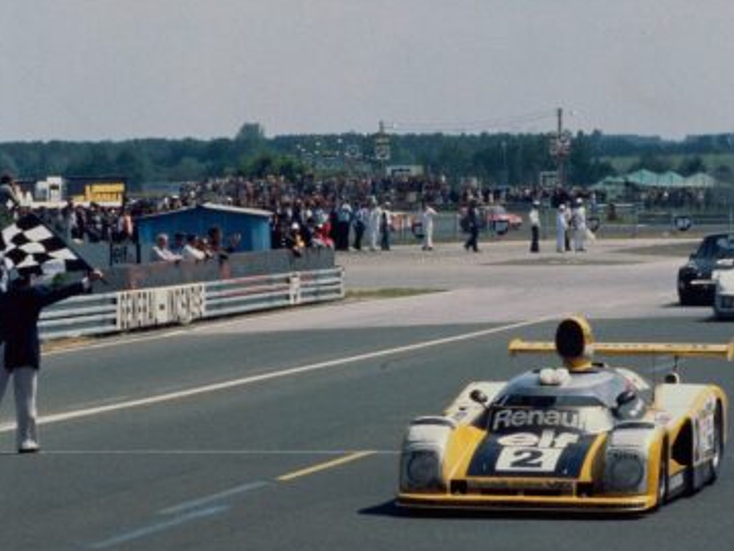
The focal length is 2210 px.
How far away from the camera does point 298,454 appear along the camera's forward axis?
62.6ft

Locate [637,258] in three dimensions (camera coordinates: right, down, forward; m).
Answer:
(8.43, -0.54, 68.92)

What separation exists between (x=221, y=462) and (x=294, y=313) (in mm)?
24425

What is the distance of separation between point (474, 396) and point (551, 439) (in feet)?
4.80

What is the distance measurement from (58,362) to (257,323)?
8.88 meters

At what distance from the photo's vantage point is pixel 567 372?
1601cm

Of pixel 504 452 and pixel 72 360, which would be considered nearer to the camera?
pixel 504 452

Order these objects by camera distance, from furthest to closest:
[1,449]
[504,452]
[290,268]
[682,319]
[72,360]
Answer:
[290,268]
[682,319]
[72,360]
[1,449]
[504,452]

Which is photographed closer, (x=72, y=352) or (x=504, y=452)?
(x=504, y=452)

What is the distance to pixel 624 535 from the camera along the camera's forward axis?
14.3m

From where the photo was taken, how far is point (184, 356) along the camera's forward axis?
3167 cm

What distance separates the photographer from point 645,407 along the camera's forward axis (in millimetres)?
15992

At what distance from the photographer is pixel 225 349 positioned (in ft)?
107

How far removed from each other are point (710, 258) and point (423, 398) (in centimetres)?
1916

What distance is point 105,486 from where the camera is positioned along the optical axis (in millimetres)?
17077

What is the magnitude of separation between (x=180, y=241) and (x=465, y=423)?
1137 inches

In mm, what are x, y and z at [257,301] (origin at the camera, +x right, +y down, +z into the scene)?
(-2134, 499, 43227)

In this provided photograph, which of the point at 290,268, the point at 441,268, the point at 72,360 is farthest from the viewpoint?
the point at 441,268

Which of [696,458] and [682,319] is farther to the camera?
[682,319]

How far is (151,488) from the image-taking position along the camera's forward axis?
16.9 meters

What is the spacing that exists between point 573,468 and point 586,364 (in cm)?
136

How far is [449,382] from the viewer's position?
25.6 m

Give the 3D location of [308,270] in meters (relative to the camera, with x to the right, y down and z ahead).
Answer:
(-1.21, -0.11, 46.11)
